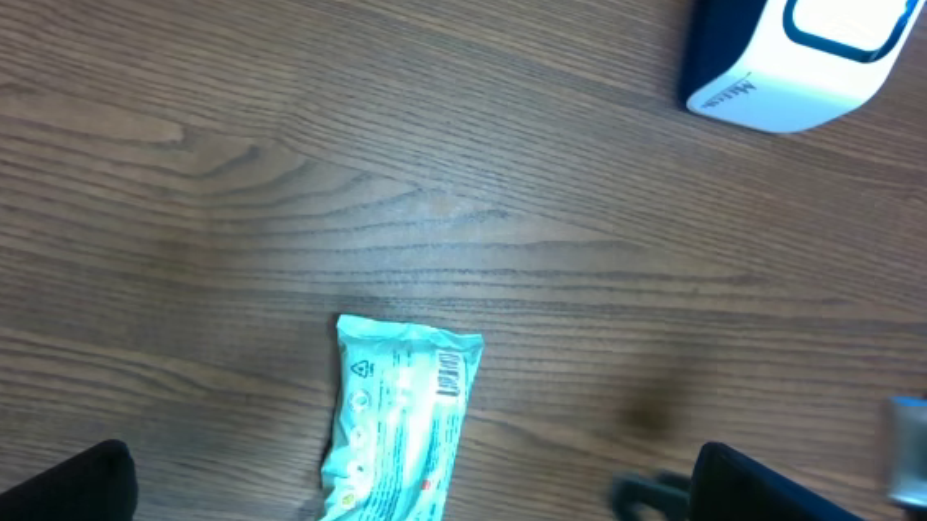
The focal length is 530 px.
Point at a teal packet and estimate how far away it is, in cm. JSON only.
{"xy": [408, 362], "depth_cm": 28.7}
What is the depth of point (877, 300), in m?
0.372
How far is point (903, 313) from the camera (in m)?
0.377
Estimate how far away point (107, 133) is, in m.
0.275
